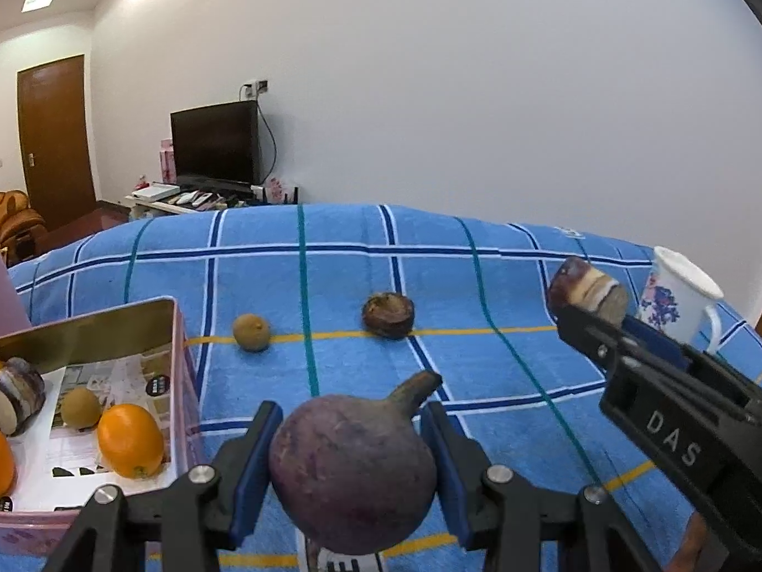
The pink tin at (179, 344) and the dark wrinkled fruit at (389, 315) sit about 0.147 metres from each other.
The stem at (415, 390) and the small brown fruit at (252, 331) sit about 0.155 metres from each other.
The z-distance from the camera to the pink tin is 0.175 metres.
